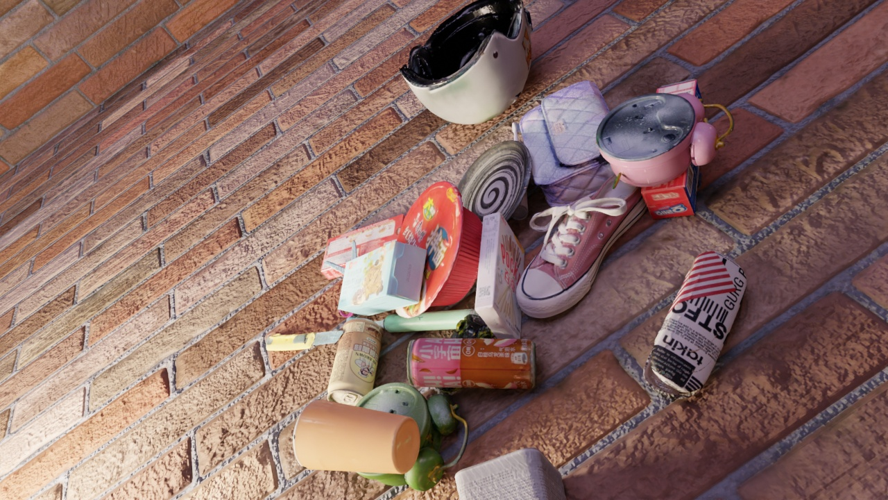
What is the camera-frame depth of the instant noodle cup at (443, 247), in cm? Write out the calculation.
Opposite edges: (442, 181), (440, 306)
Physical size parallel to the image plane ≈ 17.3 cm
Apparent size = √((442 - 440)² + (306 - 181)²) = 125 px
Focal length ≈ 640 px
Distance from the camera = focal length × physical size / apparent size = 640 × 17.3 / 125 = 88.6 cm
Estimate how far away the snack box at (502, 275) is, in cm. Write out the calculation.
Opposite edges: (501, 214), (496, 336)
Physical size parallel to the image plane ≈ 15.7 cm
Apparent size = √((501 - 496)² + (336 - 214)²) = 122 px
Distance from the camera = focal length × physical size / apparent size = 640 × 15.7 / 122 = 82.4 cm
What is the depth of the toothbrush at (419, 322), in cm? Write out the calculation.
Opposite edges: (376, 321), (475, 314)
Physical size parallel to the image plane ≈ 14.0 cm
Apparent size = √((475 - 376)² + (321 - 314)²) = 99 px
Distance from the camera = focal length × physical size / apparent size = 640 × 14.0 / 99 = 90.5 cm
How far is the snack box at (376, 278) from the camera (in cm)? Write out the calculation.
Opposite edges: (342, 278), (423, 278)
Physical size parallel to the image plane ≈ 11.2 cm
Apparent size = 423 - 342 = 81 px
Distance from the camera = focal length × physical size / apparent size = 640 × 11.2 / 81 = 88.5 cm
